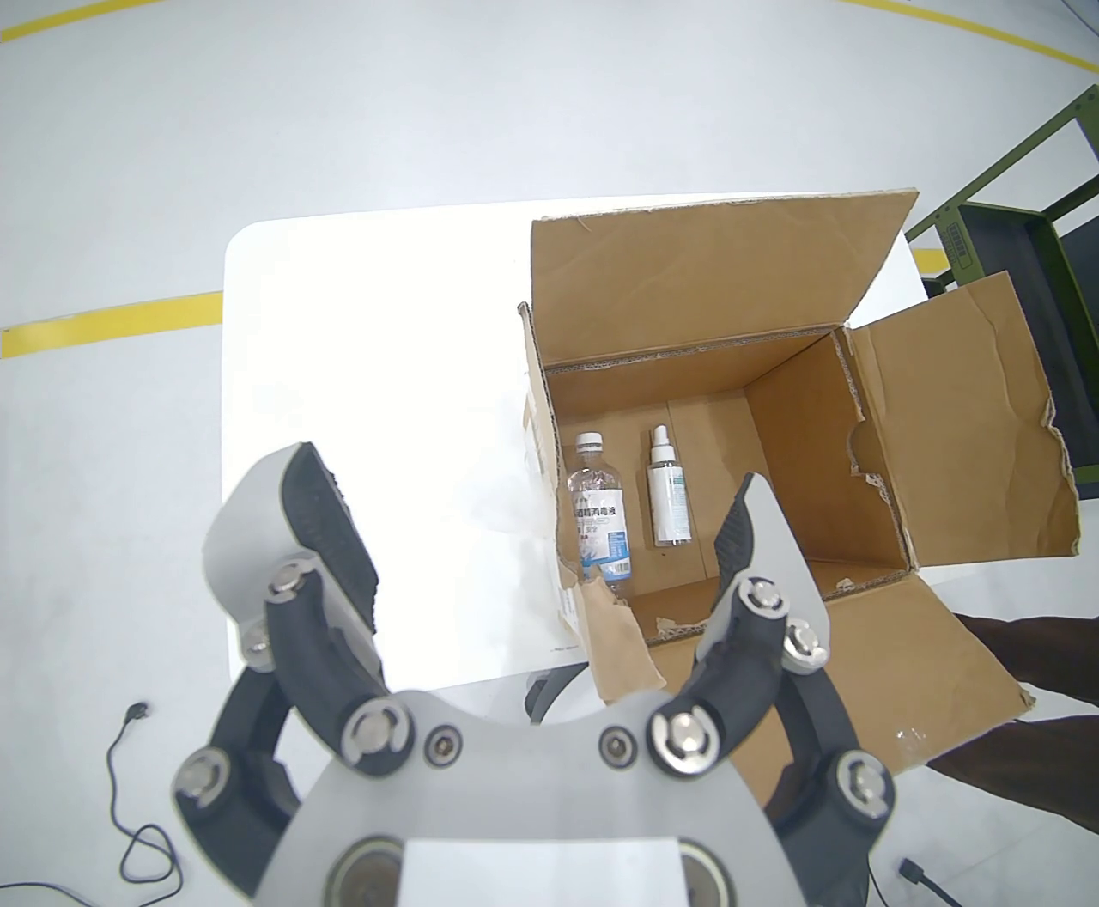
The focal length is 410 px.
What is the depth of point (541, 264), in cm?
26.7
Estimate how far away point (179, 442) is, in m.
1.047
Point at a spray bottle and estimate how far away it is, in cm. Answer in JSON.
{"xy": [668, 500], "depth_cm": 45.6}
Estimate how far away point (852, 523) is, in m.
0.398
